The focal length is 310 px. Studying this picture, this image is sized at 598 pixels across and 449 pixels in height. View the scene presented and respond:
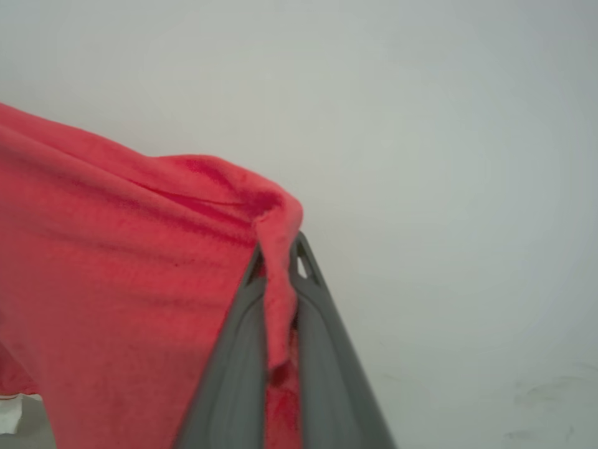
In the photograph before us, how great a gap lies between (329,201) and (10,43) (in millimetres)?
356

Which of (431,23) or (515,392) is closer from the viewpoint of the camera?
(431,23)

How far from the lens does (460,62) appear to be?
10.28 inches

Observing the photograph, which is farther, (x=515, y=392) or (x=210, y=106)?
(x=515, y=392)

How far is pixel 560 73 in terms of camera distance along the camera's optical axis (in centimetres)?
26.0

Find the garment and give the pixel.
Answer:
(67,261)

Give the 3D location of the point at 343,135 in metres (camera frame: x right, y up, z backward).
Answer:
(0.041, 0.083, -0.286)

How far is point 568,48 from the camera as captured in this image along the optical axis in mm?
257

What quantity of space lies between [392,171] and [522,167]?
0.115m

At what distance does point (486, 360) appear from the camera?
36.7cm

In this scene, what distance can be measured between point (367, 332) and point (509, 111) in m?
0.266

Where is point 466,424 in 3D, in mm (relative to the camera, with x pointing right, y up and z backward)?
(222, -267, -412)

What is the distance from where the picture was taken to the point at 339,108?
27.8 centimetres

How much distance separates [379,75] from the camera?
10.53 inches

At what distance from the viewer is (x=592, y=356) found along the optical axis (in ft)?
1.163

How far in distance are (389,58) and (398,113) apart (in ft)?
0.152

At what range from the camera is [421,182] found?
0.295 metres
